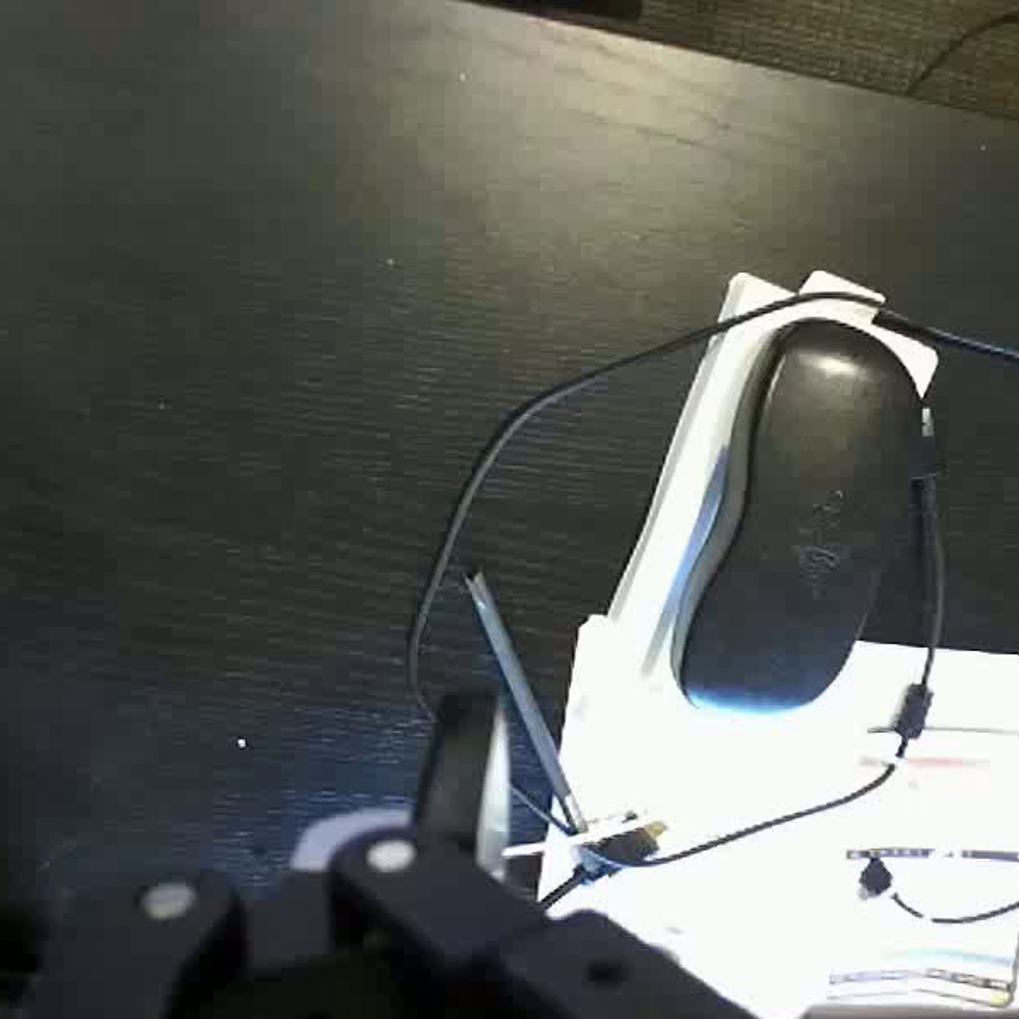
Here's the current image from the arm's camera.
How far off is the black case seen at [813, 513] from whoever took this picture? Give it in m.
Around 0.496 meters.
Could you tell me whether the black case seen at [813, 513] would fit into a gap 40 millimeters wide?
No.
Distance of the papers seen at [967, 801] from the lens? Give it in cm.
61.9 centimeters or so.
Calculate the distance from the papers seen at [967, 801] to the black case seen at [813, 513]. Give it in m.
About 0.204 meters apart.
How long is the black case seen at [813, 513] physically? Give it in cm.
Estimated 15.7 centimeters.
